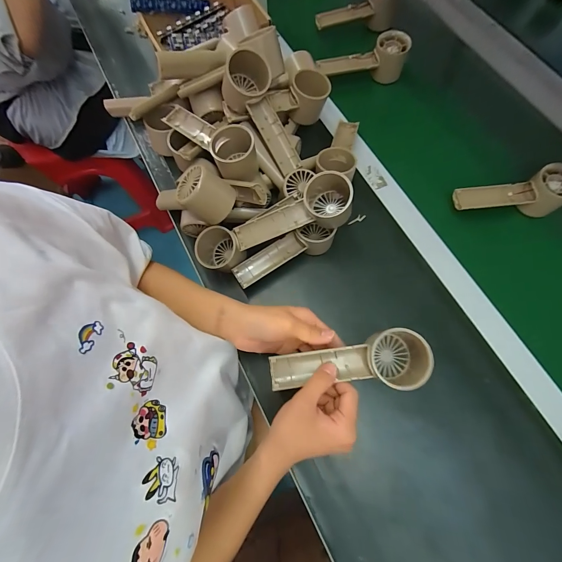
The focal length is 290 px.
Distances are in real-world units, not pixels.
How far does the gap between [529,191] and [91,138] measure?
102.0 cm

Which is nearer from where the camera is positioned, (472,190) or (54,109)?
(472,190)

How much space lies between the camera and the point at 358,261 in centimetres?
43.3

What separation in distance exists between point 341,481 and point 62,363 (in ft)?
1.085

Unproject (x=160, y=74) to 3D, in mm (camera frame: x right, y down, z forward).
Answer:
(-164, -281, 400)

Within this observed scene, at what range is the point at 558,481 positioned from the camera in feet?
1.095

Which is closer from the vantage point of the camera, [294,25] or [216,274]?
[216,274]

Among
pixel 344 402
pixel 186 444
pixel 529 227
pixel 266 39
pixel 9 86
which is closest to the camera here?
pixel 186 444

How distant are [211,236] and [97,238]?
179 millimetres

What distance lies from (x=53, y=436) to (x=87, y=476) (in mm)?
34

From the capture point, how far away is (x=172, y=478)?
8.69 inches

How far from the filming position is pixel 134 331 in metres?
0.235

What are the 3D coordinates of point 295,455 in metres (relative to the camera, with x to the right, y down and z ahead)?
(0.015, 0.170, 0.287)

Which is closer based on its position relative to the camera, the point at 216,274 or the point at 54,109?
the point at 216,274

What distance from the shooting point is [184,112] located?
1.398ft

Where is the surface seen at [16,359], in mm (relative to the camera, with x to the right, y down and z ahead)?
(-143, 42, 159)

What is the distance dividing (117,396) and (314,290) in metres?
0.293

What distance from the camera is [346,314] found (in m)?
0.426

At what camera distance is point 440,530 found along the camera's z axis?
1.078ft

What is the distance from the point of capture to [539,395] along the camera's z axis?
36.8cm

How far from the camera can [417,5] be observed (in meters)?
0.548

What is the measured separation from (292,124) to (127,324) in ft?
1.302

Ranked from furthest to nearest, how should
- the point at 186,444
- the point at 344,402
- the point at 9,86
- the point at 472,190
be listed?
the point at 9,86, the point at 472,190, the point at 344,402, the point at 186,444
